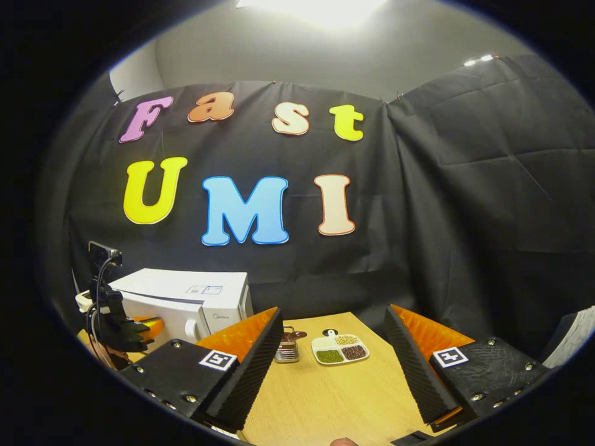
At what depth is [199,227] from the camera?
0.73 meters

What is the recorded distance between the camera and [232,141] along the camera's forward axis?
0.79 meters

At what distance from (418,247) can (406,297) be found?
0.30 m

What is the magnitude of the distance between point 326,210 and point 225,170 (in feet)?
1.57

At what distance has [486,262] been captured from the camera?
469mm

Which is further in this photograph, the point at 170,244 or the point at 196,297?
the point at 170,244

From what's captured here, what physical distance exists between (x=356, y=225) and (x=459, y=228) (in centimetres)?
46.2

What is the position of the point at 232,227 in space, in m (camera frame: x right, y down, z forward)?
(-0.259, 0.020, 0.761)

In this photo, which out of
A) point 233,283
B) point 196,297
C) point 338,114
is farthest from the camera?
point 338,114

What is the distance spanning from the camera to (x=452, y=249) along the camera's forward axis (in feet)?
1.99

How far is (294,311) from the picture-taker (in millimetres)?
768

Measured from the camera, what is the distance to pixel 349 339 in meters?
0.50

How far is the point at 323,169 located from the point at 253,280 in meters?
0.62

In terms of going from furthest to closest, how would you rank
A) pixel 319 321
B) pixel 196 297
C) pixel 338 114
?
pixel 338 114
pixel 319 321
pixel 196 297

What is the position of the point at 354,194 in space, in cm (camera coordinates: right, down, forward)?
(26.0, -15.0, 88.3)

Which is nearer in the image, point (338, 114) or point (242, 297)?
point (242, 297)

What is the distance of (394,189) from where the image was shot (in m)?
0.87

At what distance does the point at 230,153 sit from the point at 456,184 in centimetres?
95.4

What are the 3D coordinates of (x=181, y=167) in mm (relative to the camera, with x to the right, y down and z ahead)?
(-508, -265, 726)

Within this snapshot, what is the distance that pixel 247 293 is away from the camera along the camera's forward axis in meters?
0.59

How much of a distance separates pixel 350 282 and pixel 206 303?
0.64m

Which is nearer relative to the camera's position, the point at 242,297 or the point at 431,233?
the point at 242,297

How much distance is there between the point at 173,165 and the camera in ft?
2.34
